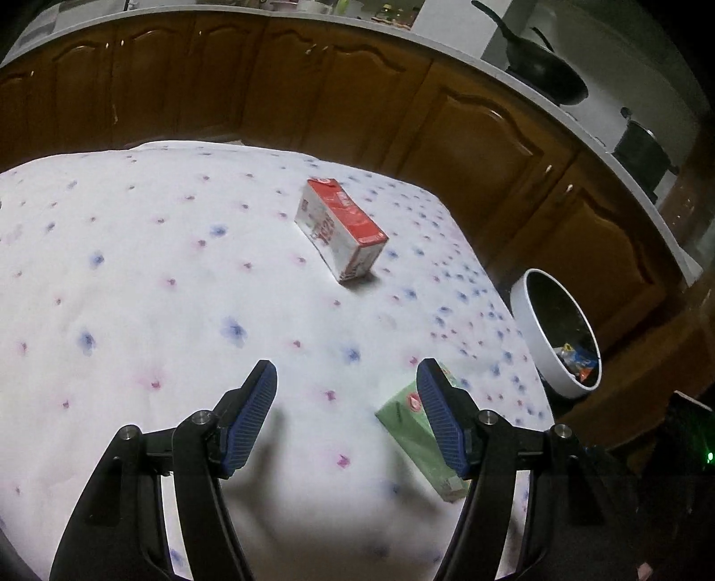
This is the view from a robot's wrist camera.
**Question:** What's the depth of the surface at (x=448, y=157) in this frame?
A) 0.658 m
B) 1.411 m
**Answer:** A)

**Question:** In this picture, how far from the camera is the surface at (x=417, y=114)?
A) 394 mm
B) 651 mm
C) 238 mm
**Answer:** B)

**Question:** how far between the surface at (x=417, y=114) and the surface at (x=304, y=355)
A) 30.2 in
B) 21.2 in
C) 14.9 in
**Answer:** A)

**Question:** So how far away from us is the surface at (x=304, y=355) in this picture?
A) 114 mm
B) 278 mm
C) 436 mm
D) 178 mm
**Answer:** D)

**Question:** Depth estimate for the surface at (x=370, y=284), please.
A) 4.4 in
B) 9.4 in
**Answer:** B)

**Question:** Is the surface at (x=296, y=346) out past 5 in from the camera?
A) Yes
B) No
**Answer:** A)

